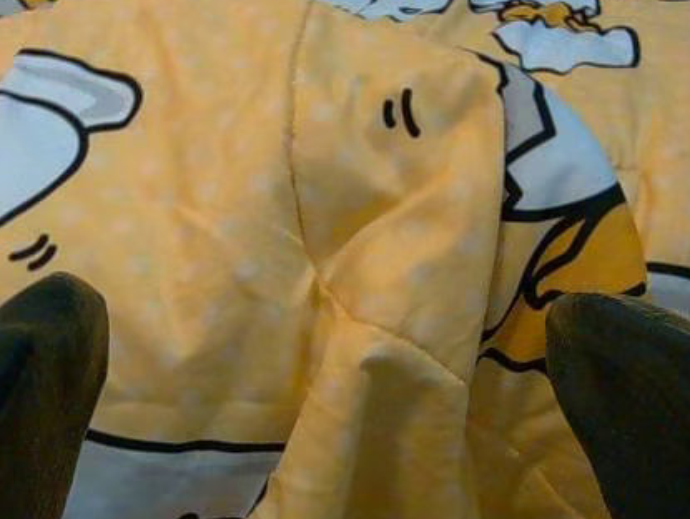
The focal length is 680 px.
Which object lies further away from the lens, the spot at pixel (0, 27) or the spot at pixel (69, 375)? the spot at pixel (0, 27)
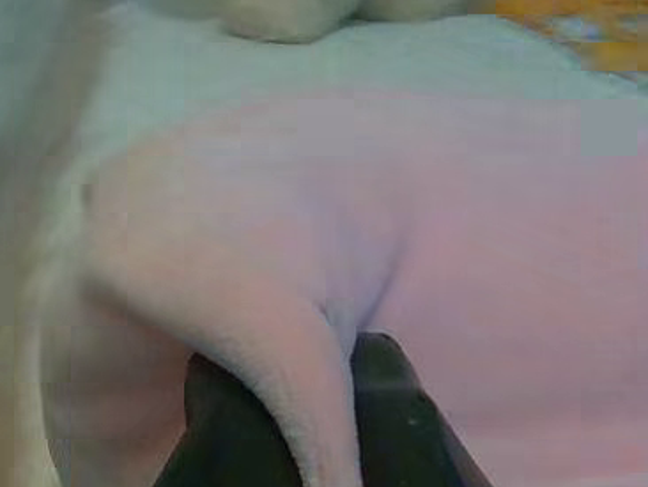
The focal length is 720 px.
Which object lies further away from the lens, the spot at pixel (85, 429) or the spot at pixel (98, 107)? the spot at pixel (98, 107)
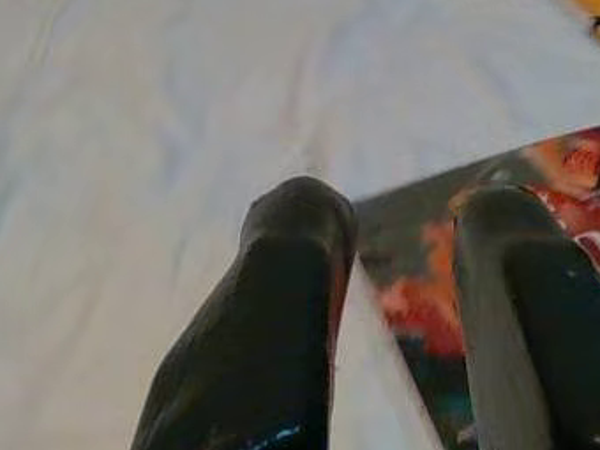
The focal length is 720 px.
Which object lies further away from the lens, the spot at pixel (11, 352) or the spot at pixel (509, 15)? the spot at pixel (509, 15)
